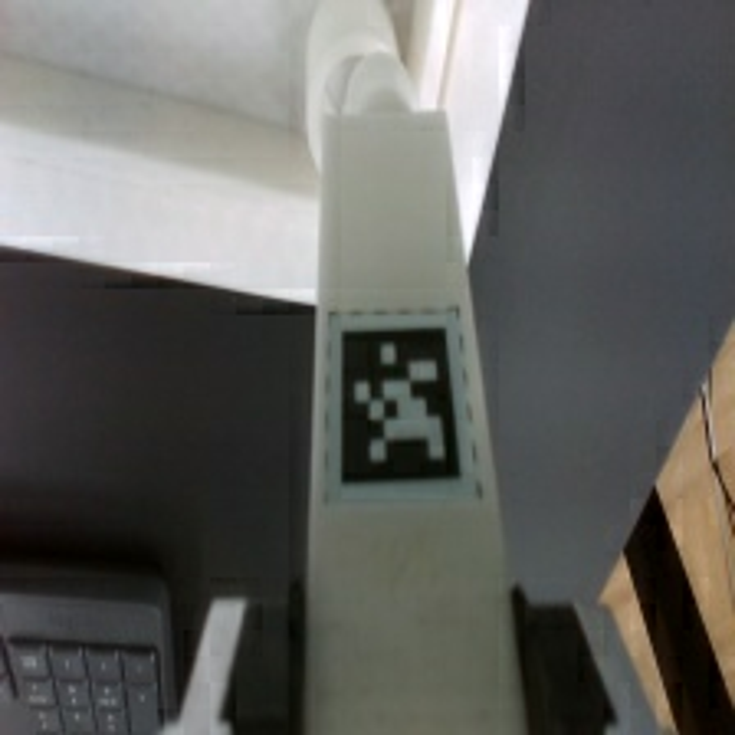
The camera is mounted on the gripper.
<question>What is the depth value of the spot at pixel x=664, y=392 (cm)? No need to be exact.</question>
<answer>28 centimeters</answer>
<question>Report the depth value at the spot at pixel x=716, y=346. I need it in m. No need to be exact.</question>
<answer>0.27 meters</answer>
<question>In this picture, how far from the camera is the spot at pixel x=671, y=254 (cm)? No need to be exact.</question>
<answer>24 centimeters</answer>
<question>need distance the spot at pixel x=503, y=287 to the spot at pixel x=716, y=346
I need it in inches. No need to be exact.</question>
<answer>5 inches</answer>
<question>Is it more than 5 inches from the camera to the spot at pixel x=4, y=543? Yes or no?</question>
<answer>Yes</answer>
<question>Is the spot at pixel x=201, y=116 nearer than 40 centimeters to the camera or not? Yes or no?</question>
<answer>Yes</answer>
